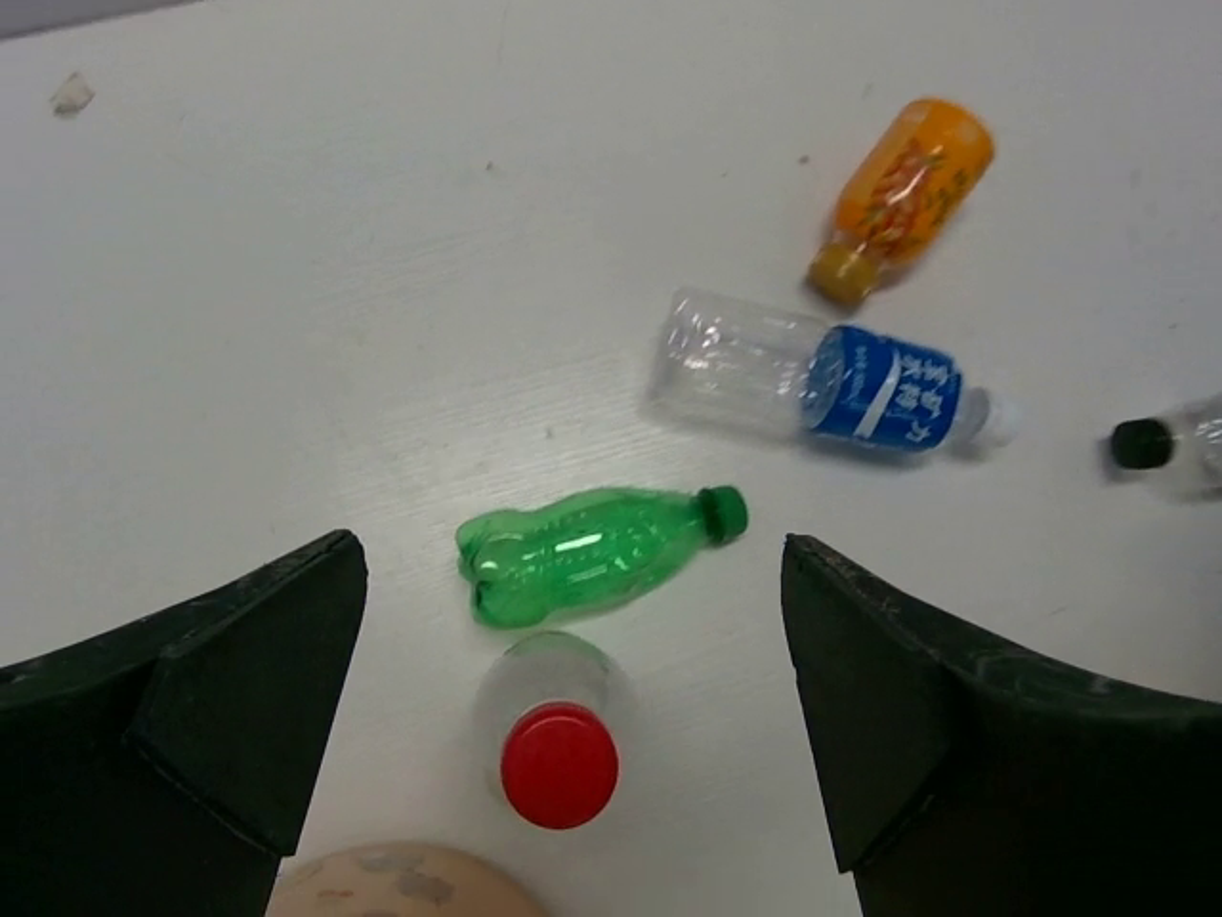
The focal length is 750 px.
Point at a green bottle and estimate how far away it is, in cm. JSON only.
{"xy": [587, 553], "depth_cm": 37.9}
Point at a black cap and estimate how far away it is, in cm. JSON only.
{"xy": [1142, 444], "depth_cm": 43.6}
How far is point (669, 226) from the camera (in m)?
0.480
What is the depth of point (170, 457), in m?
0.430
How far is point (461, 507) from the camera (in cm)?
43.6
